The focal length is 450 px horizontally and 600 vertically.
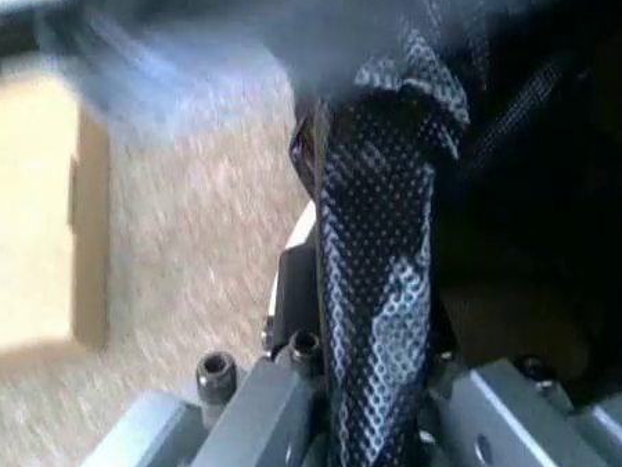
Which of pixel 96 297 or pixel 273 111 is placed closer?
pixel 96 297

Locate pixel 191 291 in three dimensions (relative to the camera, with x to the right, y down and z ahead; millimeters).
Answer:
(-104, 38, 390)

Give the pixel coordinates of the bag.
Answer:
(388, 234)

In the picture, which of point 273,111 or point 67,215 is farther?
point 273,111

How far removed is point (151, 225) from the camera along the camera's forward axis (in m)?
0.41

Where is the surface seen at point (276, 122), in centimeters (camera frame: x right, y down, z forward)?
(-3.4, -8.1, 43.8)

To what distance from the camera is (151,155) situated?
1.402 feet

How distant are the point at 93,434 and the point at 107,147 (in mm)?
195

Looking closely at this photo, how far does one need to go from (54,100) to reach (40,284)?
0.410 ft

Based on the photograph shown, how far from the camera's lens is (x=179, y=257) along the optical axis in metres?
0.40

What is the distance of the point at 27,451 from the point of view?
34.8 centimetres

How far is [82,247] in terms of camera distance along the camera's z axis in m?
0.35

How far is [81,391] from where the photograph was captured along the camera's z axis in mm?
362

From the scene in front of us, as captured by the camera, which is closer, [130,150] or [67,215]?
[67,215]

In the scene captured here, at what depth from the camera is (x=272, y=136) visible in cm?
43.4

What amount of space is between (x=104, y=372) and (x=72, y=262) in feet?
0.25

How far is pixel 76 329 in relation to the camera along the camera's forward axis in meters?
0.33

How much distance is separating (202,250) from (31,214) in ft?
0.45
